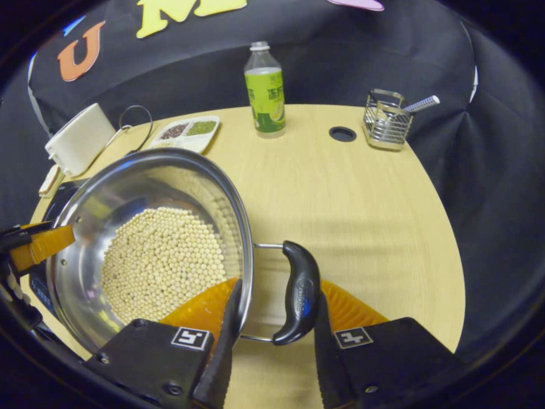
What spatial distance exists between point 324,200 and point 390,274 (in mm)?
145

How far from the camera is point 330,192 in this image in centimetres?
28.0

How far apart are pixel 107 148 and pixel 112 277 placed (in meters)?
0.49

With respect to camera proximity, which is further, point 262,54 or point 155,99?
point 155,99

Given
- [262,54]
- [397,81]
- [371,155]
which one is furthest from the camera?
[397,81]

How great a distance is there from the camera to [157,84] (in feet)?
1.49

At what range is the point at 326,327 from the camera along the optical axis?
7.7 centimetres

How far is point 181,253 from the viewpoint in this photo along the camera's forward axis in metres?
0.20

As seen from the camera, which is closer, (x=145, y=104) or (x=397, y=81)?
(x=397, y=81)

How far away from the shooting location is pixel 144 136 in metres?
0.43

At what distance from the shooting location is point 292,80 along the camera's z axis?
0.48m

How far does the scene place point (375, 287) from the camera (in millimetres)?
192

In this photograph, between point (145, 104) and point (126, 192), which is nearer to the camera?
point (126, 192)

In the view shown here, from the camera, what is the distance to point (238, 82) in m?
0.48

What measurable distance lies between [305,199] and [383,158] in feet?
0.60

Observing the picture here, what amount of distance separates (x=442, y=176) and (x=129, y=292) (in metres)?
1.00

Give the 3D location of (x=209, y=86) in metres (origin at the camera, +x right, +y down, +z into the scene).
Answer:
(-0.192, -0.409, 0.489)

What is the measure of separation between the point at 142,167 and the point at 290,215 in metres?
0.20

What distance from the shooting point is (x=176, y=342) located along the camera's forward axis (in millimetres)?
55

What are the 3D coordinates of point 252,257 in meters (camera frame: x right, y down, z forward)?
(-0.012, 0.037, 0.121)

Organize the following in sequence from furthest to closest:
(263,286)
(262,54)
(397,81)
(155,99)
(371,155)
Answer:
(155,99), (397,81), (371,155), (262,54), (263,286)

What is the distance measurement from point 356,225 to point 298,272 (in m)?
0.16

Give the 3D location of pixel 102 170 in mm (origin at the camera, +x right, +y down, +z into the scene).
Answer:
(-216, -48, 183)
